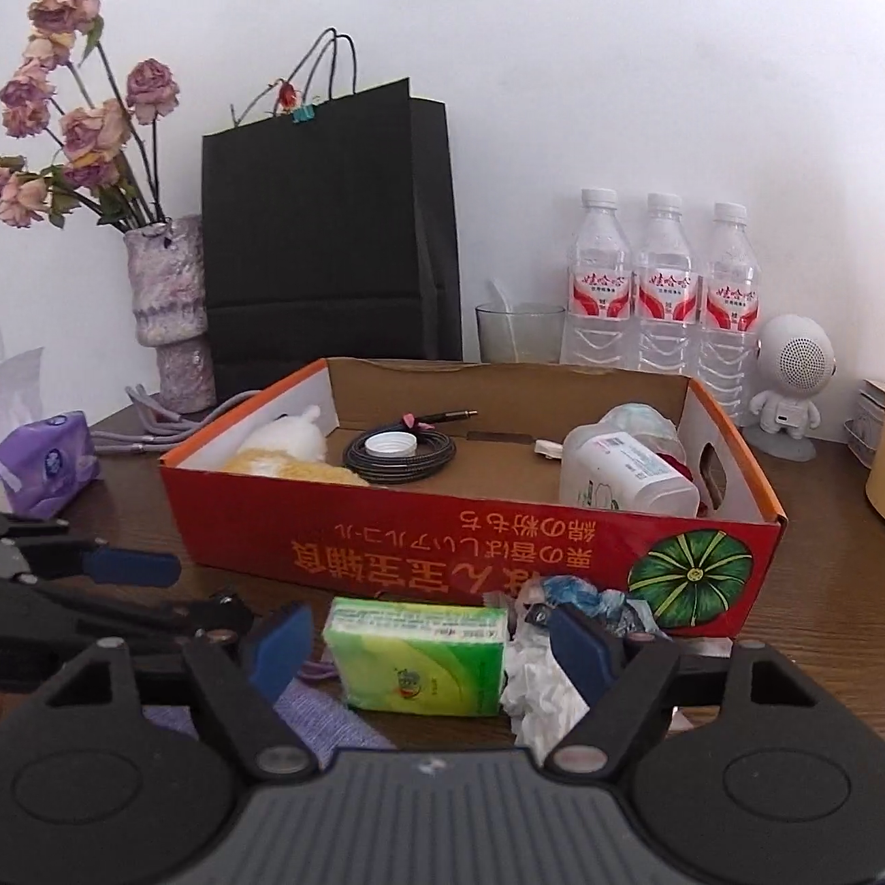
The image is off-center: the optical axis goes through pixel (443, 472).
Where would the glossy green tissue pack be in the camera's coordinate system (x right, y down, z forward)? Give x, y, z in centimetres.
Answer: (-1.2, 6.0, 17.6)
